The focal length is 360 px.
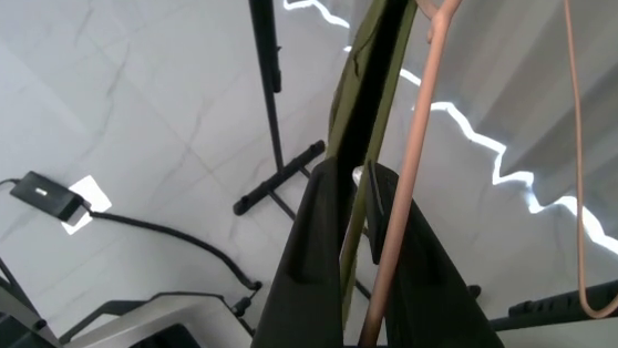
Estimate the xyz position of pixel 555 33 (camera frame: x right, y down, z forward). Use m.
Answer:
(0.635, -0.361, 0.897)

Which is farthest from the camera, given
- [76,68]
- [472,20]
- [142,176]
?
[76,68]

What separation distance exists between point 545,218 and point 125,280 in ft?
4.492

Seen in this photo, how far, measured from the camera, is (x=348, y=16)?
1.503m

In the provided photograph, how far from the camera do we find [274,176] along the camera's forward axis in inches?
47.95

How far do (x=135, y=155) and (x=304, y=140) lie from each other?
0.598m

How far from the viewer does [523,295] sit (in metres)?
1.069

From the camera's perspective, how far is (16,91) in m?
1.408

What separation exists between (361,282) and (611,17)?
3.026ft

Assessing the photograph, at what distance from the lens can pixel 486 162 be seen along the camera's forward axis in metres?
1.271

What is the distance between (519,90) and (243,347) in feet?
3.478

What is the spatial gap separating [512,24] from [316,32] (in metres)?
0.806

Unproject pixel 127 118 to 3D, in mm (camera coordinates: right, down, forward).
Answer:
(-674, -209, 1359)

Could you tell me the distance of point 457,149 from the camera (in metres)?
1.298

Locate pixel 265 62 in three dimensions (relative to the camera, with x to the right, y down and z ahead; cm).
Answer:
(-9.3, -23.9, 77.7)

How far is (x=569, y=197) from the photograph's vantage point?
119.7 centimetres

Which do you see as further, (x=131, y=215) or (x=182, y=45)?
(x=182, y=45)

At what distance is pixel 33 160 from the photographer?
4.172 ft

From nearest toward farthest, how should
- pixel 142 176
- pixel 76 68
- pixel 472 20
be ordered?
pixel 472 20
pixel 142 176
pixel 76 68

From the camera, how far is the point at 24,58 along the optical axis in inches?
58.46

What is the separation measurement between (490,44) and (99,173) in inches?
53.22

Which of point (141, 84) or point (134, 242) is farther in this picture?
point (141, 84)

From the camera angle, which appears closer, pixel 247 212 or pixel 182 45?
pixel 247 212
